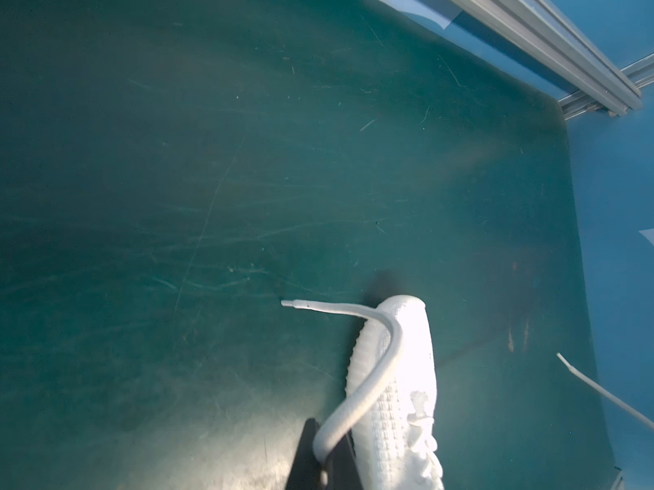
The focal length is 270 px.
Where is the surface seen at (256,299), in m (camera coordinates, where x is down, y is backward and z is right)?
(0.037, -0.191, -0.051)

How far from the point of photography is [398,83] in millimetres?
308

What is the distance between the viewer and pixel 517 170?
0.450m

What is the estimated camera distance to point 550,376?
0.443 meters

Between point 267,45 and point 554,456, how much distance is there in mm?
647

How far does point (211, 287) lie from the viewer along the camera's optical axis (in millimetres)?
176

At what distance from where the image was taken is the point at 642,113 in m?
0.528

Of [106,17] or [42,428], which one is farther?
[106,17]

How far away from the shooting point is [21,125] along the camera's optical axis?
0.454 ft

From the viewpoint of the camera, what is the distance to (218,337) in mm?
174

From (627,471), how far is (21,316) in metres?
0.925

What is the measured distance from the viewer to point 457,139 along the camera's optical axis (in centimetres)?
36.2

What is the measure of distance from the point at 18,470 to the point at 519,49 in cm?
64.9

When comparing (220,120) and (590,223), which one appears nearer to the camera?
(220,120)

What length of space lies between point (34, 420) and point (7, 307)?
0.174 feet

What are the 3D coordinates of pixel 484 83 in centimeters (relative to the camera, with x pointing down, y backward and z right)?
(-21.3, -41.5, 22.2)

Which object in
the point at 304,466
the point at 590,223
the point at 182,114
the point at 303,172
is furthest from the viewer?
the point at 590,223

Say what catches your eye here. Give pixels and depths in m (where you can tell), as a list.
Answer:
- shoe [400, 403]: 0.194 m
- lace [382, 380]
